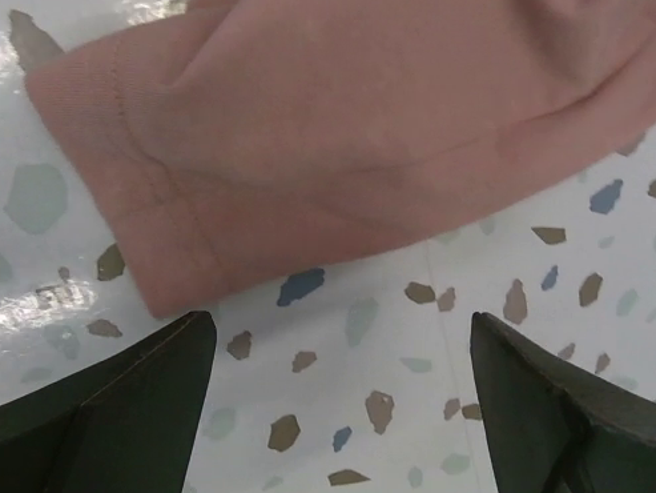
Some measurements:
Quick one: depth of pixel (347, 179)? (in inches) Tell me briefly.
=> In this image, the depth of pixel (347, 179) is roughly 6.1 in.
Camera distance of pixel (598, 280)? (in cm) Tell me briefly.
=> Pixel (598, 280) sits 22.3 cm from the camera.
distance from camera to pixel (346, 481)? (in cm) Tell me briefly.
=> From the lens, pixel (346, 481) is about 21.7 cm away.
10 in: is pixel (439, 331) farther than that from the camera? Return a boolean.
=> False
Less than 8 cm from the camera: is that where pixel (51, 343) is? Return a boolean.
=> False
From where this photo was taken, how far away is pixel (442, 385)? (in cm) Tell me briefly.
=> Seen from the camera, pixel (442, 385) lies at a depth of 21.6 cm.
